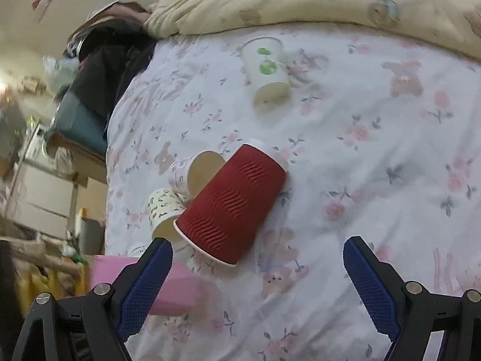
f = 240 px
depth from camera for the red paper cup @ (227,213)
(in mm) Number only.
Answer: 231
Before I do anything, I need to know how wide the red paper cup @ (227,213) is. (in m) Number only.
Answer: 0.072
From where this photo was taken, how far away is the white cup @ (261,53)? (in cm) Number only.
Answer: 30.8
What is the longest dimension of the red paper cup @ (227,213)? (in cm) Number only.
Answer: 12.7
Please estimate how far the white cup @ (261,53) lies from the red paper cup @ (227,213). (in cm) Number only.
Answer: 22.8
